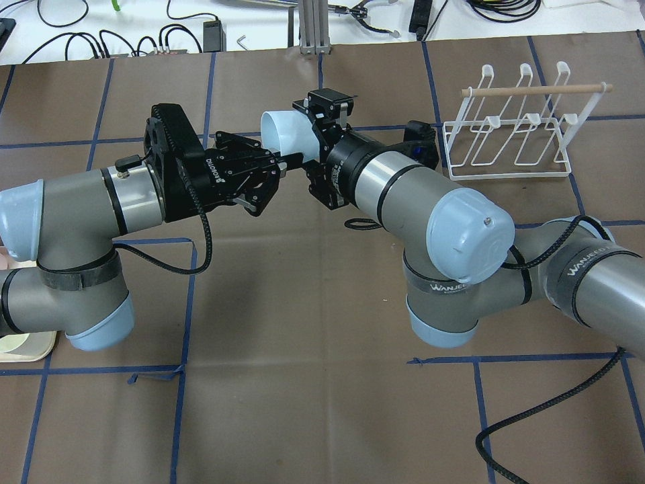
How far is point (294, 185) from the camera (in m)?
0.935
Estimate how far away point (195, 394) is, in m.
0.777
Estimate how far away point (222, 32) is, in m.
1.212
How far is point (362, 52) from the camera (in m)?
1.059
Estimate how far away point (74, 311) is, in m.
0.502
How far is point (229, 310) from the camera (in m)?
0.834
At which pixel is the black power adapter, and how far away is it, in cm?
(214, 42), 118.9 cm
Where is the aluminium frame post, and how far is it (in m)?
(314, 40), 1.037 m
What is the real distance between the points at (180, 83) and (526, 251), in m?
0.855
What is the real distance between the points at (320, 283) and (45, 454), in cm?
52.2
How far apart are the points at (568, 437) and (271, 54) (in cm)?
95.2
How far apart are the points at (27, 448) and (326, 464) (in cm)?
48.2
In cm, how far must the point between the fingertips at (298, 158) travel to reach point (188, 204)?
16.1
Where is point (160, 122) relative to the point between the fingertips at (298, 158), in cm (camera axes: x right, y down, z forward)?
-13.4, -1.1, -13.6
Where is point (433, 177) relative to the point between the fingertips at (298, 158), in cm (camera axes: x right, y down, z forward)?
13.1, 4.7, -16.2
